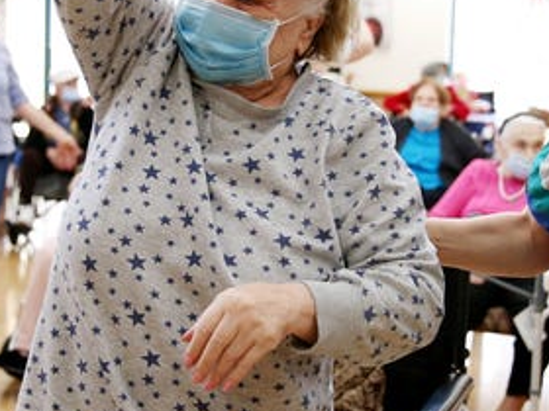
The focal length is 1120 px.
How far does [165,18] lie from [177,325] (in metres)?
0.37

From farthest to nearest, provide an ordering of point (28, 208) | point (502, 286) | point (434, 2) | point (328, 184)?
point (434, 2)
point (28, 208)
point (502, 286)
point (328, 184)

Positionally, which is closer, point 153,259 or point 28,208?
point 153,259

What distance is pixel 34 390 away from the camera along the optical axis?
1.25 meters

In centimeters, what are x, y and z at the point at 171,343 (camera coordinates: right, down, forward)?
(-11, 14, 115)

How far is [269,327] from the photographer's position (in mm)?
1038

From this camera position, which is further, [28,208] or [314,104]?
[28,208]

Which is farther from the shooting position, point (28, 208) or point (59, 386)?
point (28, 208)

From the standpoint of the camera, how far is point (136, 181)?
1166 millimetres

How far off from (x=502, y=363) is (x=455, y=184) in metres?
1.18

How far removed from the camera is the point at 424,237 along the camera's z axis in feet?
3.97

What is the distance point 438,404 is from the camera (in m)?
2.01

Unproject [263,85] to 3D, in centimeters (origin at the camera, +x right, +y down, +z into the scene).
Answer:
(-1, -14, 128)

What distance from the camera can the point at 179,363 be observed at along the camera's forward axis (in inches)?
45.4

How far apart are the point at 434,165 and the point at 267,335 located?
422 cm

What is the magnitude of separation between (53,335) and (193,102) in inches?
11.6

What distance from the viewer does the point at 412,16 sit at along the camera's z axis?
1233cm

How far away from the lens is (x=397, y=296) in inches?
45.3

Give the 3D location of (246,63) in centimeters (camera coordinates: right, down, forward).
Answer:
(-3, -16, 122)

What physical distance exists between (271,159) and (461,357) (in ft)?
4.17

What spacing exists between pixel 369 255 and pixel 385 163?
0.11 m

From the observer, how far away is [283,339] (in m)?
1.08

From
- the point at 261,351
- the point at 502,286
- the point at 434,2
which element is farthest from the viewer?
the point at 434,2
